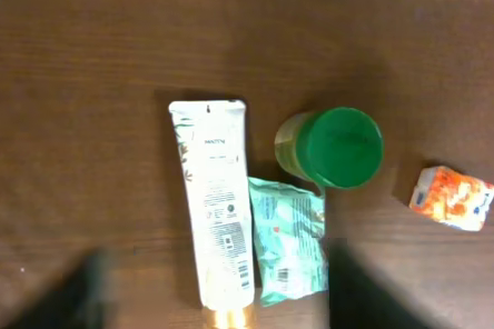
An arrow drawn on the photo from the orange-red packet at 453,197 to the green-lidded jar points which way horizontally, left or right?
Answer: left
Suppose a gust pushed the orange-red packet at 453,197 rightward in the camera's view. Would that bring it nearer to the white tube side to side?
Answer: no
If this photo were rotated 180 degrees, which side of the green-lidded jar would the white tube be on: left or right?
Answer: right
